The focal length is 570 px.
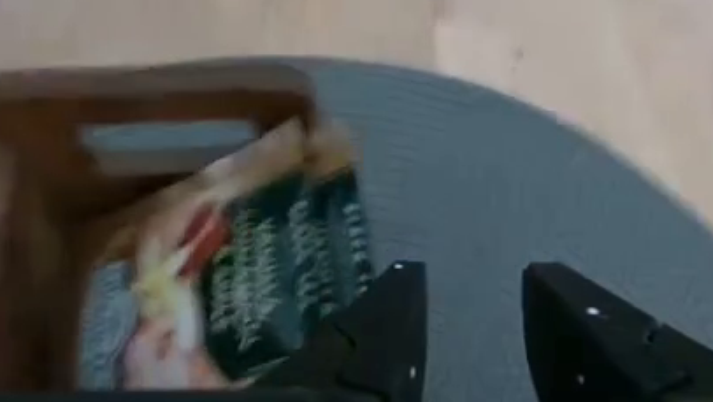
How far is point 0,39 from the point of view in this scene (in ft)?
0.706

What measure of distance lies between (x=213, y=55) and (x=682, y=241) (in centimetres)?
19.0

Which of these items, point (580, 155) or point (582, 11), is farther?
point (582, 11)

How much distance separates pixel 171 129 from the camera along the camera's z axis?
14.5 centimetres

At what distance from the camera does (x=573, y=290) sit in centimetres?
8.7

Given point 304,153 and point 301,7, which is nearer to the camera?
point 304,153

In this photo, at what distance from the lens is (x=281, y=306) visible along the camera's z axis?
0.123m

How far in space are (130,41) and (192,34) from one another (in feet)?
0.072

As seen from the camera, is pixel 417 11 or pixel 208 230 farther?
pixel 417 11

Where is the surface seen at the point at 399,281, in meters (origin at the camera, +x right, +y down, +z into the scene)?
(0.007, 0.013, 0.093)

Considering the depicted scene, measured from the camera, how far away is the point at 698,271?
195mm

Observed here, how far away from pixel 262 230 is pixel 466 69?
136mm

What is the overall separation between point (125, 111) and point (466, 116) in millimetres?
126

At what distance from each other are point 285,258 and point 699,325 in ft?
0.481

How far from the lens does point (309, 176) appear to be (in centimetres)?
13.4

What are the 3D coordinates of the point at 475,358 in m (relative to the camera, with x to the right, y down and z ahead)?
(0.036, 0.048, 0.172)

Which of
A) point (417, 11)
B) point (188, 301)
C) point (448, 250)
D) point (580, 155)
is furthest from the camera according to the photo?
point (417, 11)

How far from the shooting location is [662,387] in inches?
2.29

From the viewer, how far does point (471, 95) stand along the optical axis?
0.737ft

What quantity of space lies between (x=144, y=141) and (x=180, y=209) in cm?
1.9

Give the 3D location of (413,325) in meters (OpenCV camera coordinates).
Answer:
(0.008, 0.018, 0.081)

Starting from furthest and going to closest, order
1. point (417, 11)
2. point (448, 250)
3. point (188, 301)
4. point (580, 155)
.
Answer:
point (417, 11) > point (580, 155) > point (448, 250) > point (188, 301)

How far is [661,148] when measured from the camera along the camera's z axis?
225 mm
